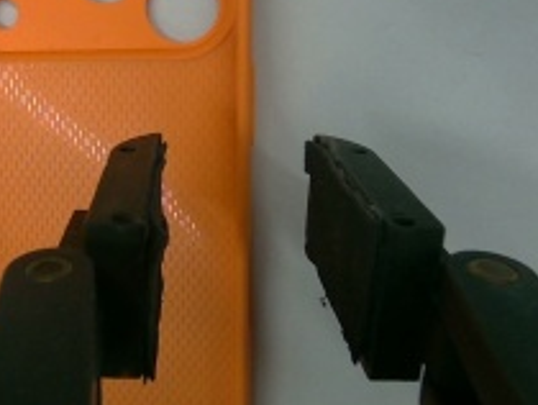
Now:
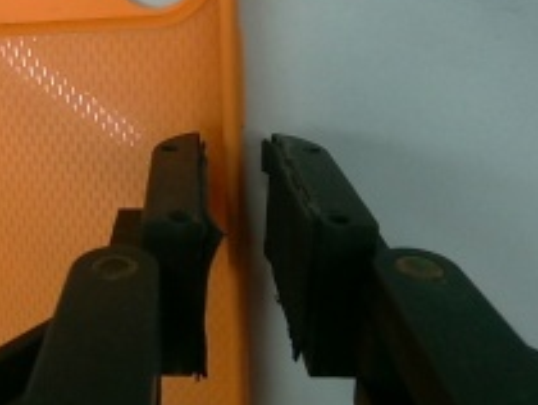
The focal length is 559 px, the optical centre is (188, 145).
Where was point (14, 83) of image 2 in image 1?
[55, 101]
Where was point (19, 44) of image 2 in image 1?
[62, 69]
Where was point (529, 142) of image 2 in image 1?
[491, 164]
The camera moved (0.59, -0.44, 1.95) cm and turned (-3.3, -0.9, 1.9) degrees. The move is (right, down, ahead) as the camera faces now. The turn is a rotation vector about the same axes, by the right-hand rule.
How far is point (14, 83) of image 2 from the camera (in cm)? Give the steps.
In image 1: (55, 101)
Lens distortion: small
Without the rotation = (55, 101) rotated by (3.3, 0.9, -1.9) degrees = (62, 73)
Shift in x = 62 - 14 = 48 px
Pixels from centre = 62 - 188 = -126 px
Depth = (focal length × move right - pixels from centre × move ahead) / shift = (559 × 0.59 - (-126) × 1.95) / 48 = (329.81 - (-245.7)) / 48 = 575.51 / 48 = 12.0 cm
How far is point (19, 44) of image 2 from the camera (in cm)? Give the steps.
In image 1: (62, 69)
Lens distortion: small
Without the rotation = (62, 69) rotated by (3.3, 0.9, -1.9) degrees = (67, 40)
Shift in x = 67 - 19 = 48 px
Pixels from centre = 67 - 188 = -121 px
Depth = (focal length × move right - pixels from centre × move ahead) / shift = (559 × 0.59 - (-121) × 1.95) / 48 = (329.81 - (-235.95)) / 48 = 565.76 / 48 = 11.8 cm
